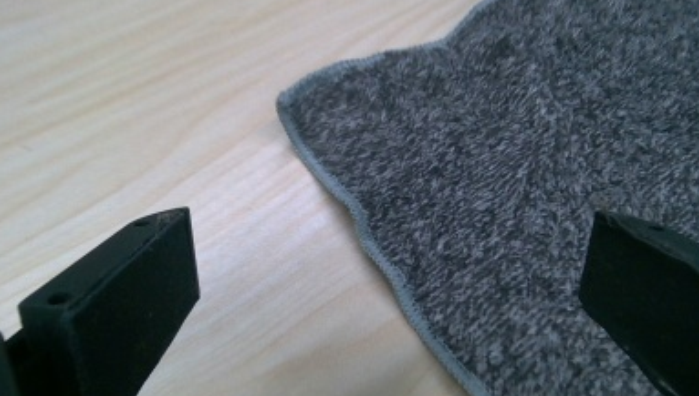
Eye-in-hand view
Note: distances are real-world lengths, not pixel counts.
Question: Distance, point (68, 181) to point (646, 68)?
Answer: 27.6 cm

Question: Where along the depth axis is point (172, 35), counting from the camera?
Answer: Estimated at 21.0 cm.

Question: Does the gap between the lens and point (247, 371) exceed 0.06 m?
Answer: Yes.

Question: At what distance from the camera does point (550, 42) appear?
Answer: Its depth is about 20.3 cm.

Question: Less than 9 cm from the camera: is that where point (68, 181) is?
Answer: No.

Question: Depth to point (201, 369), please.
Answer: 13.2 cm from the camera.

